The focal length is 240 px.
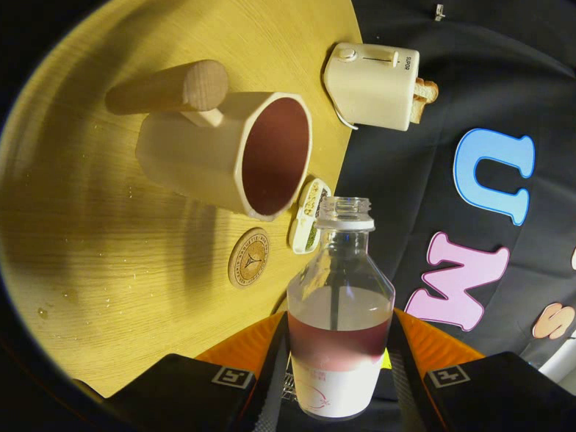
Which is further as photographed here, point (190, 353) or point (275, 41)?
point (275, 41)

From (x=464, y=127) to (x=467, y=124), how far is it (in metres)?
0.018

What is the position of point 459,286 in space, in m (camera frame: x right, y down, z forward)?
(0.516, 0.263, 0.578)

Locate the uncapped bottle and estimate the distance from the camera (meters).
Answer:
[339,306], 0.102 meters

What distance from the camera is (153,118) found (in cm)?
12.2

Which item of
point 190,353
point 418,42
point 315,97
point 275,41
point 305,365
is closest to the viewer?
point 305,365

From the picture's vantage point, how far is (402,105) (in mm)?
338

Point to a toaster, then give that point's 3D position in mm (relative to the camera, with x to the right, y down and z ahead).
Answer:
[373,87], at (124, -240, 317)

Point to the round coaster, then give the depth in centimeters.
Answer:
(249, 258), 28.2 centimeters

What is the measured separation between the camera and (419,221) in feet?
2.045

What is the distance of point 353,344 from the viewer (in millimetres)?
99

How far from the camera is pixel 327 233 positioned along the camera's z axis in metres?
0.115

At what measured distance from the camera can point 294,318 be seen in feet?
0.376

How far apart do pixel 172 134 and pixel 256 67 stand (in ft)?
0.583

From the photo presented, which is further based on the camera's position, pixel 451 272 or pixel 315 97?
pixel 451 272

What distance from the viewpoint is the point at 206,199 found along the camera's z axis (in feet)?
0.382

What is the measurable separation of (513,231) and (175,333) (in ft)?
2.833

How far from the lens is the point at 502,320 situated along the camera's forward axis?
509mm

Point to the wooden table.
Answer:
(109, 247)

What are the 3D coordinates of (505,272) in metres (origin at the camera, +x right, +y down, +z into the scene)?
(0.673, 0.221, 0.513)

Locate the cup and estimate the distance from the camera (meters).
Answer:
[234,155], 0.090 meters

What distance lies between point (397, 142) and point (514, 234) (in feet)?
1.701
